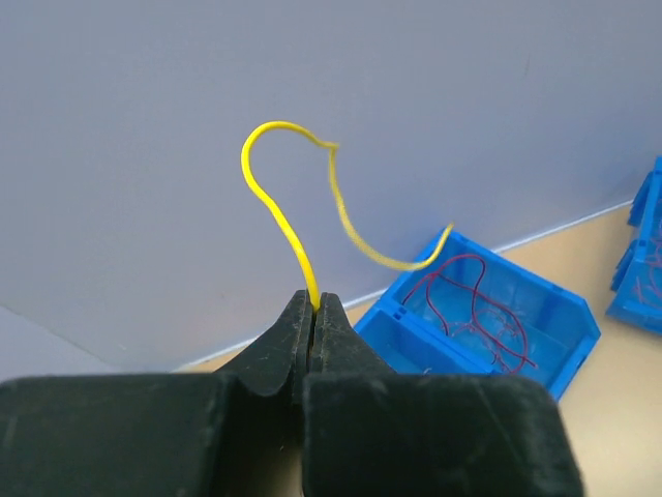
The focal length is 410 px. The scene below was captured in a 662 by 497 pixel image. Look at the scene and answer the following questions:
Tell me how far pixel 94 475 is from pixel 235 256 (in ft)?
1.625

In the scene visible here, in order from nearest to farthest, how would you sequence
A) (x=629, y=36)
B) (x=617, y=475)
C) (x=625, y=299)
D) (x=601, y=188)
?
1. (x=629, y=36)
2. (x=617, y=475)
3. (x=625, y=299)
4. (x=601, y=188)

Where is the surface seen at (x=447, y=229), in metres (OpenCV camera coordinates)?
(0.164, -0.036, 0.584)

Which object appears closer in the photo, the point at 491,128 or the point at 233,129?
the point at 233,129

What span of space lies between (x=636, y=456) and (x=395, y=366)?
30.5 cm

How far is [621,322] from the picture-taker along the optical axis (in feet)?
1.871

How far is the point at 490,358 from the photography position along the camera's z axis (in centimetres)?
57.5

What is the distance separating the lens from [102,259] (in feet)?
1.483

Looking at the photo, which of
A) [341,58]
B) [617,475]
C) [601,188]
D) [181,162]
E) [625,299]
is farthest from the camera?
[601,188]

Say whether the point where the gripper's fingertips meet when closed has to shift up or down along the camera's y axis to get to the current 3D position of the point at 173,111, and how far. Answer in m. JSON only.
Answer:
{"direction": "up", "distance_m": 0.140}

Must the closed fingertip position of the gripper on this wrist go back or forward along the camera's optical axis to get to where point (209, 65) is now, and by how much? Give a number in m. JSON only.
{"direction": "forward", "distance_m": 0.181}

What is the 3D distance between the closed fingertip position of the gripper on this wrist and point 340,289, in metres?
0.493

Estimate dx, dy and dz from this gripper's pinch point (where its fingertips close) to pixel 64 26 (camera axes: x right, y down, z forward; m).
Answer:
(-0.183, -0.176, 0.132)

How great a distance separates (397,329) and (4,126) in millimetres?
458

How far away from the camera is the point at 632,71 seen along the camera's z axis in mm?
471

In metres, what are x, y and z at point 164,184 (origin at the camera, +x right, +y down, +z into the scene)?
(-0.169, -0.070, 0.404)

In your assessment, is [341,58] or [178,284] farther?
[178,284]

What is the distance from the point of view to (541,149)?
528 millimetres

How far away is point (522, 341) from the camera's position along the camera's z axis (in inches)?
22.81

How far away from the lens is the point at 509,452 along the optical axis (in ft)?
0.098

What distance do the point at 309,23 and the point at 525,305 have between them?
0.454 meters

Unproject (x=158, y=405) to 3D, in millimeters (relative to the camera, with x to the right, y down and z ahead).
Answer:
(-14, 12, 32)

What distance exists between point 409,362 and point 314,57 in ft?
1.403

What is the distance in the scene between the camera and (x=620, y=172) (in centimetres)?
62.2

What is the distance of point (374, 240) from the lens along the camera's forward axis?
0.572m

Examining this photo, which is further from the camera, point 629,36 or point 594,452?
point 594,452

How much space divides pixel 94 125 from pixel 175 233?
145 mm
